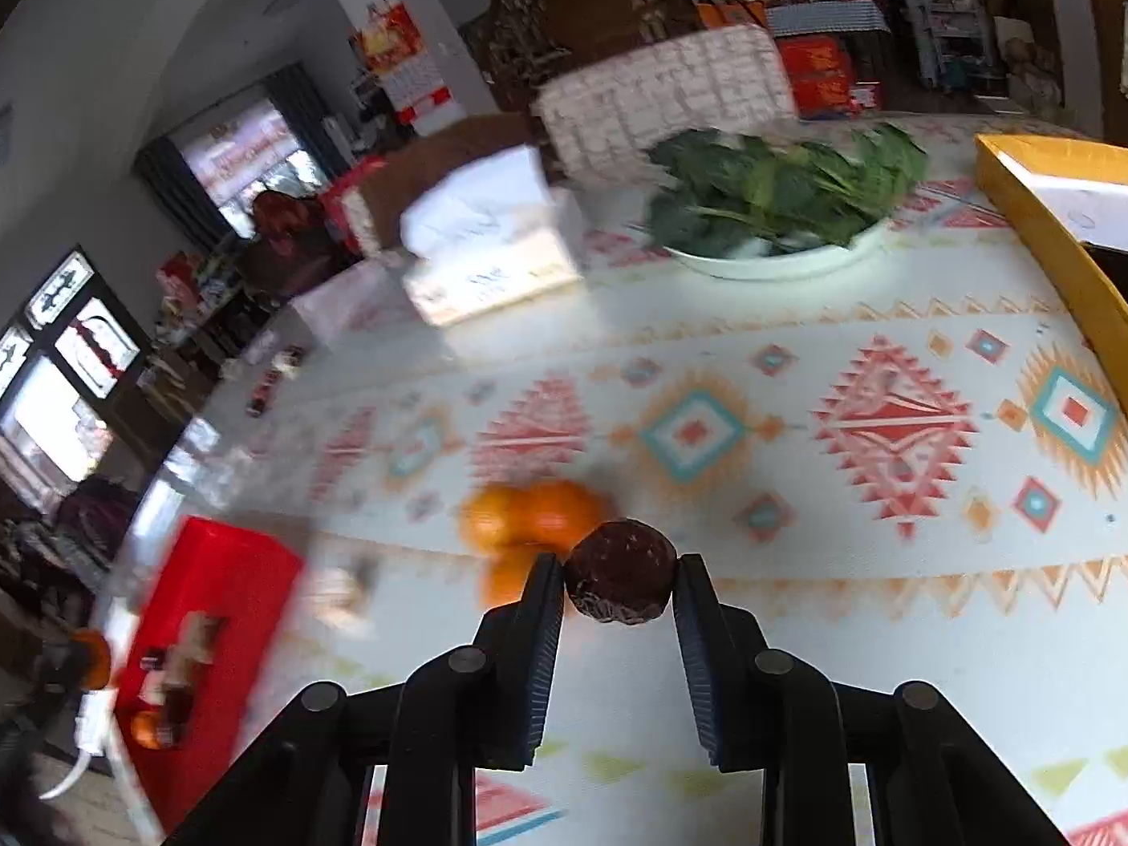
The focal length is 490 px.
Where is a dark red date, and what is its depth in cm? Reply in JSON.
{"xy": [621, 581], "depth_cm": 10.8}
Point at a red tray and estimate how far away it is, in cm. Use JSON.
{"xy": [220, 592], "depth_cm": 28.9}
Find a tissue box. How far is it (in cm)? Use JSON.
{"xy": [497, 256], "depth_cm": 33.9}
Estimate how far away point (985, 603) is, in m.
0.122
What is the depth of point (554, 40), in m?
2.771
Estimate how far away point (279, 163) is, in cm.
442.4
